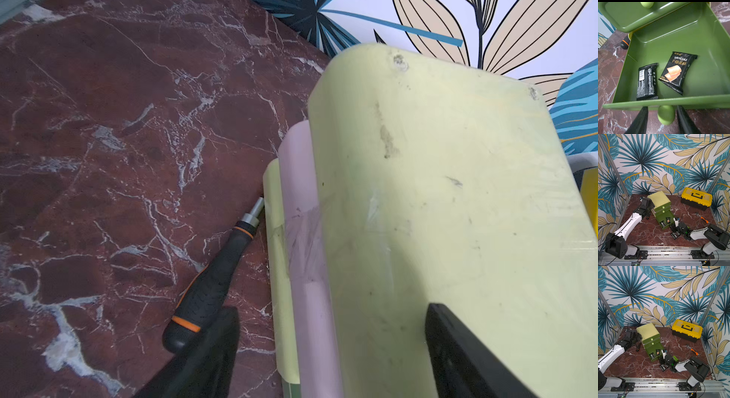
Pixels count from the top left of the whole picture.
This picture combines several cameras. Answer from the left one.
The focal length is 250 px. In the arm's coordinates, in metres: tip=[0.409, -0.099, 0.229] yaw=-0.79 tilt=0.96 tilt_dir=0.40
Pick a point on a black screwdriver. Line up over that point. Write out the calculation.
Black screwdriver: pixel (214, 279)
Where the gripper would land: (237, 295)
Error right in the picture ≈ -0.028 m
Error up in the picture ≈ 0.014 m
Picture right, in the arm's axes = (cos(yaw), sin(yaw)) = (cos(-0.79), sin(-0.79)) = (0.704, -0.710)
Picture up, in the arm's axes = (-sin(yaw), cos(yaw)) = (0.710, 0.704)
Move = error right × picture right + error up × picture up = -0.028 × (0.704, -0.710) + 0.014 × (0.710, 0.704) = (-0.010, 0.030) m
Goal = tip + move = (0.409, -0.099) + (-0.010, 0.030) = (0.399, -0.069) m
Distance to move = √((-0.010)² + 0.030²) = 0.032 m
Already lined up (within 0.02 m)? 0.032 ≥ 0.02, so no
